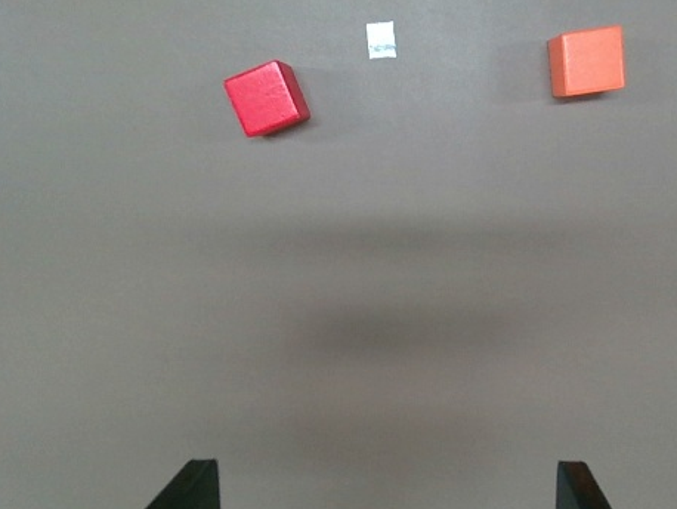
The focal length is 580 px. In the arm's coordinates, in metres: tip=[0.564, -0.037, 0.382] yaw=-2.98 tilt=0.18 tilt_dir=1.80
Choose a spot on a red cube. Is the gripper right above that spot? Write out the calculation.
Red cube: at (266, 98)
Going straight down, the gripper lands at: (409, 214)
Error right in the picture ≈ -0.114 m
Error up in the picture ≈ 0.108 m
Picture right, in the arm's axes = (cos(yaw), sin(yaw)) = (cos(-2.98), sin(-2.98)) = (-0.987, -0.161)
Picture up, in the arm's axes = (-sin(yaw), cos(yaw)) = (0.161, -0.987)
Move = error right · picture right + error up · picture up = -0.114 · (-0.987, -0.161) + 0.108 · (0.161, -0.987) = (0.130, -0.088) m
Goal = tip + move = (0.564, -0.037) + (0.130, -0.088) = (0.694, -0.125) m
Length of the move = √(0.130² + (-0.088)²) = 0.157 m
Lined up (within 0.02 m)? 0.157 ≥ 0.02, so no
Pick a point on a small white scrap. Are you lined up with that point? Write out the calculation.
Small white scrap: at (380, 42)
Going straight down, the gripper lands at: (409, 214)
Error right in the picture ≈ -0.021 m
Error up in the picture ≈ 0.154 m
Picture right, in the arm's axes = (cos(yaw), sin(yaw)) = (cos(-2.98), sin(-2.98)) = (-0.987, -0.161)
Picture up, in the arm's axes = (-sin(yaw), cos(yaw)) = (0.161, -0.987)
Move = error right · picture right + error up · picture up = -0.021 · (-0.987, -0.161) + 0.154 · (0.161, -0.987) = (0.046, -0.149) m
Goal = tip + move = (0.564, -0.037) + (0.046, -0.149) = (0.610, -0.186) m
Length of the move = √(0.046² + (-0.149)²) = 0.156 m
Lined up (within 0.02 m)? 0.156 ≥ 0.02, so no
